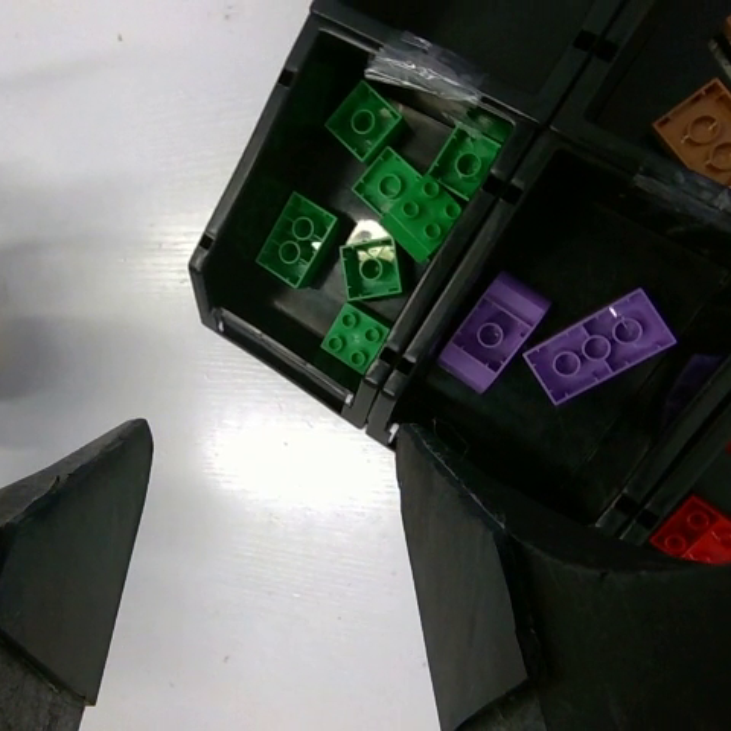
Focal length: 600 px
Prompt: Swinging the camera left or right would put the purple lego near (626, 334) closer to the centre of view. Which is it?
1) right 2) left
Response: 1

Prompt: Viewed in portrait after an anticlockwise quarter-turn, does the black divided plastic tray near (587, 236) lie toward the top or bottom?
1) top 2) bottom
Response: 1

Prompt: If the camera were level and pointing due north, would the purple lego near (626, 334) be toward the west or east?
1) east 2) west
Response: 1

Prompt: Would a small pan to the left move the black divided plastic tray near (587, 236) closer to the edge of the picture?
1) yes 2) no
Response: 1

